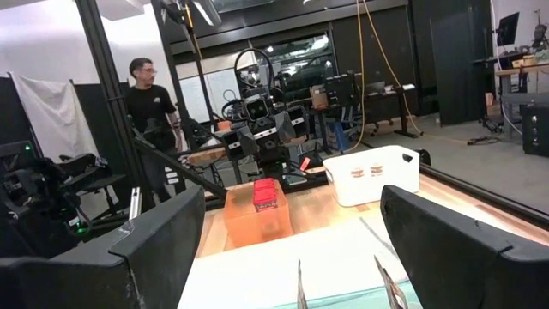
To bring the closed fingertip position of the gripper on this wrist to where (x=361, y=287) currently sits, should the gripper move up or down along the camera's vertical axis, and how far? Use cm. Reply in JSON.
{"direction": "down", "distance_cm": 15.7}

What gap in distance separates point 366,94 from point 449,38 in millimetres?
1386

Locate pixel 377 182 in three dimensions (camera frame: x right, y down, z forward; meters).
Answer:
(0.221, 0.065, 0.599)

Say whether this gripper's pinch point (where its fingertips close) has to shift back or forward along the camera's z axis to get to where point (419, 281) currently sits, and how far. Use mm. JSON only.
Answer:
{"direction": "back", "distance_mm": 23}

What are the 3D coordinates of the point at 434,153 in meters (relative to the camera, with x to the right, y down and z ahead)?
(1.968, 0.013, 3.403)

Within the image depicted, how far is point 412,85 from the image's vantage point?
14.077 ft

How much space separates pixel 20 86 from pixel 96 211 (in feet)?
4.68

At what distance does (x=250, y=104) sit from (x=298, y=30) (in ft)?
13.14

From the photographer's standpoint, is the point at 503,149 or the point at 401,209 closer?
the point at 401,209

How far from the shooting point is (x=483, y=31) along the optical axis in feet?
12.30

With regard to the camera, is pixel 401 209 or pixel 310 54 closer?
pixel 401 209

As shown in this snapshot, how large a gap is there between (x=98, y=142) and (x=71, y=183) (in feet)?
8.32

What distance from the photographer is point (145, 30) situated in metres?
3.38

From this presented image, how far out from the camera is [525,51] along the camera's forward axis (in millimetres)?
3111

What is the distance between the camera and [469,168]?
2758 millimetres

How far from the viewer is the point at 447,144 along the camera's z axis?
3.62 m

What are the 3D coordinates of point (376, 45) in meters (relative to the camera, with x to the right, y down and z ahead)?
(1.573, -1.639, 4.272)

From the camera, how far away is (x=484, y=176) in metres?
2.52

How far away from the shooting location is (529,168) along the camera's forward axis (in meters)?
2.49

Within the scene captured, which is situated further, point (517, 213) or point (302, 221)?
point (302, 221)

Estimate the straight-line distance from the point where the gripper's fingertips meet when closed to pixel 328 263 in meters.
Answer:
0.36

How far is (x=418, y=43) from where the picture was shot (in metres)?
4.27

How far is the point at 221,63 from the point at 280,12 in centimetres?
114.4

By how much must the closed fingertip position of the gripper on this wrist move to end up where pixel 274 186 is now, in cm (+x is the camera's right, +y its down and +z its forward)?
(-0.7, 5.5, 48.9)

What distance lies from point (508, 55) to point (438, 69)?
2.678ft

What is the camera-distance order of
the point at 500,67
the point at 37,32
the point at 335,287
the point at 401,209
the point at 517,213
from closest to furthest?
the point at 401,209, the point at 335,287, the point at 517,213, the point at 37,32, the point at 500,67

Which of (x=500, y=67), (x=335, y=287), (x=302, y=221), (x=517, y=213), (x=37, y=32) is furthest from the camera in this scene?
(x=500, y=67)
